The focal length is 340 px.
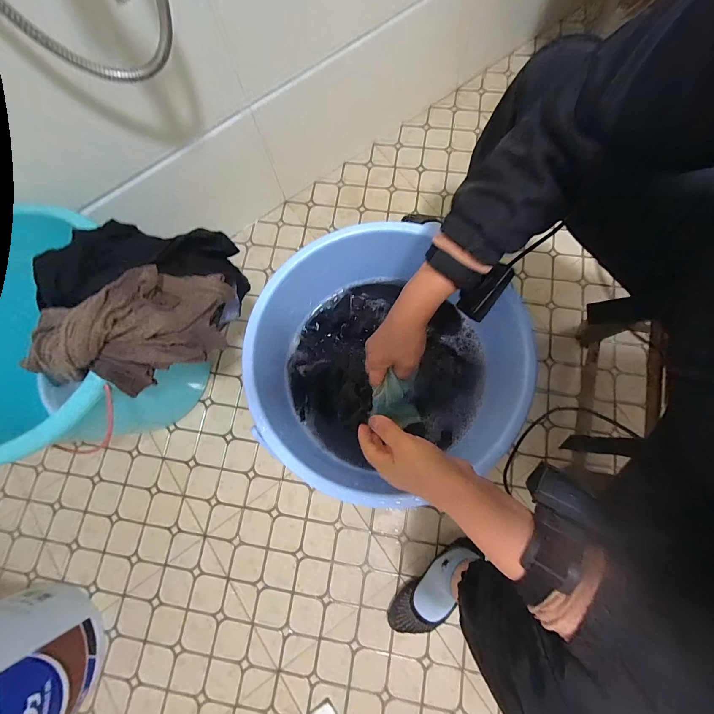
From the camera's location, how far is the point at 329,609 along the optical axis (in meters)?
0.69

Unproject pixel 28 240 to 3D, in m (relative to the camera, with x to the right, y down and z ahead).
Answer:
(-0.496, -0.176, 0.506)

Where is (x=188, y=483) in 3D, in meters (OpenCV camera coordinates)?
(-0.380, 0.286, 0.755)

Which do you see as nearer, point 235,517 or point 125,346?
point 125,346

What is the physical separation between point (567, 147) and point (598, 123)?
2.3 centimetres

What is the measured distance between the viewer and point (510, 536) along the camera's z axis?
265mm

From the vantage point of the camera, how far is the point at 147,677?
2.203 feet

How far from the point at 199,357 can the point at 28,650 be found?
60.3cm

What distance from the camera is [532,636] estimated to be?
0.28m

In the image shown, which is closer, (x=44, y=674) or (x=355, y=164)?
(x=44, y=674)

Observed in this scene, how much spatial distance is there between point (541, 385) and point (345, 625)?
0.66 metres

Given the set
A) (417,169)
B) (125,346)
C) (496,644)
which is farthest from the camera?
(417,169)

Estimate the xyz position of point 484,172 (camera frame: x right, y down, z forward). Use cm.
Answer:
(12.1, -17.5, 31.9)

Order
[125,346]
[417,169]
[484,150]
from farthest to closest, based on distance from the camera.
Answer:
1. [417,169]
2. [484,150]
3. [125,346]

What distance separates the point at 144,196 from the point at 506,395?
2.812 ft

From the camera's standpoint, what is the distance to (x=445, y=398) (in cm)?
53.6

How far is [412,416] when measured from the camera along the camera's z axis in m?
0.53

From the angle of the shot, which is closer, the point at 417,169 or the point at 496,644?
the point at 496,644

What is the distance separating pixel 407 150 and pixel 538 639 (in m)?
1.05

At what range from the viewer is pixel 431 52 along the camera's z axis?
3.316ft

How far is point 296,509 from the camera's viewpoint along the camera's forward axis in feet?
2.42

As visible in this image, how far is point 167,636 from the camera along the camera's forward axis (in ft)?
2.25

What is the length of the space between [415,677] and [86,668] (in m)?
0.63
